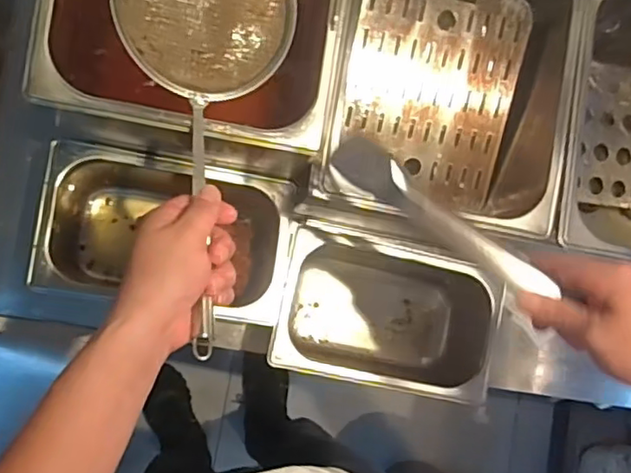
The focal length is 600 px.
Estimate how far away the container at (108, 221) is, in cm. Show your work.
Endpoints: (39, 209), (285, 251)
Real size ≈ 29.6 cm
Size in the image = √((285 - 39)² + (251 - 209)²) = 250 px
Depth = focal length × real size / size in the image = 600 × 29.6 / 250 = 71.0 cm
